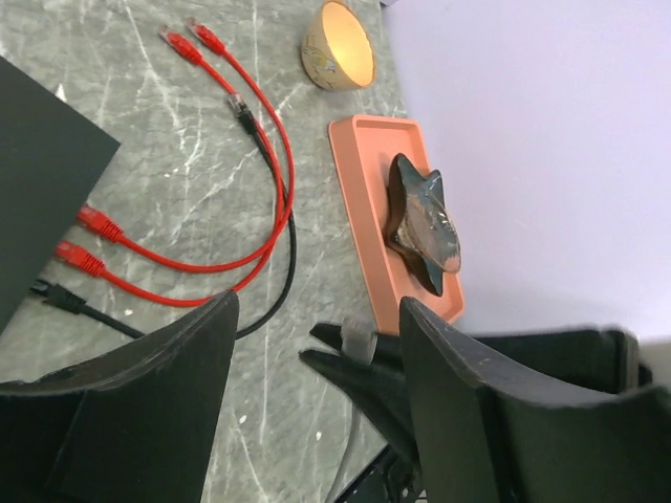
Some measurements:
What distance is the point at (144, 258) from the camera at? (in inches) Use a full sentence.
Seen from the camera, the point at (144, 258) lies at a depth of 12.8 inches.
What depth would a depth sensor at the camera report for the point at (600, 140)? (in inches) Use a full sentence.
The distance from the camera to the point at (600, 140) is 25.3 inches.
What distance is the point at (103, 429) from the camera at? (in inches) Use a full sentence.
The distance between the lens and the point at (103, 429) is 2.5 inches.
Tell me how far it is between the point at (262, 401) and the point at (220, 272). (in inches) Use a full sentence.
The vector from the point at (262, 401) to the point at (220, 272) has a length of 5.1 inches.
